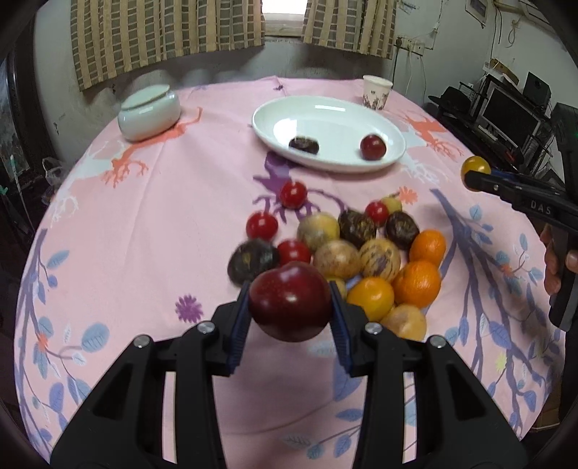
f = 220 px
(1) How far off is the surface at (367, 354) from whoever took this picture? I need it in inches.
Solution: Estimated at 2.5 in.
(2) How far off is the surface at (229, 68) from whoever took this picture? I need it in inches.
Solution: Estimated at 32.1 in.
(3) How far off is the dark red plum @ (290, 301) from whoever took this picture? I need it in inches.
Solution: Estimated at 3.5 in.
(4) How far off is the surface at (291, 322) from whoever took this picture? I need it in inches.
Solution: Estimated at 3.5 in.
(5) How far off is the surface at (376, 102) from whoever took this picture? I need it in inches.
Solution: Estimated at 16.8 in.
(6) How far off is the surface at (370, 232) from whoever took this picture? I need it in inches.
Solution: Estimated at 8.3 in.
